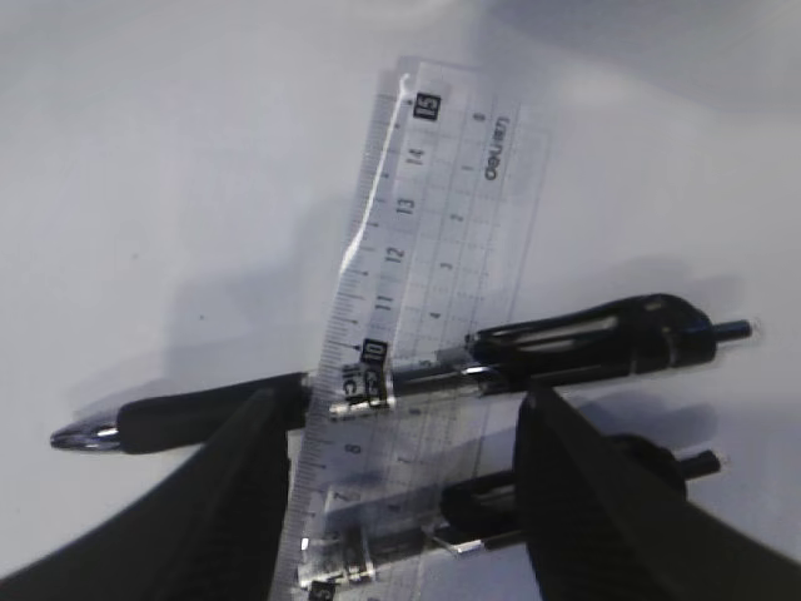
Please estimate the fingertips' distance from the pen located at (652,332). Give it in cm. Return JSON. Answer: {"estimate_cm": 5.5}
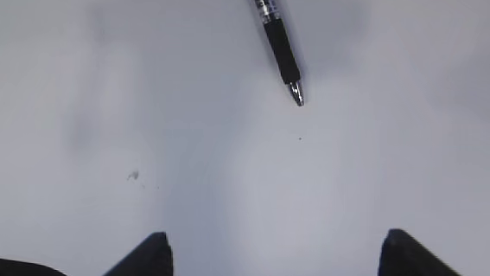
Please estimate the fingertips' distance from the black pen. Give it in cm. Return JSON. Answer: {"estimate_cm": 16.7}
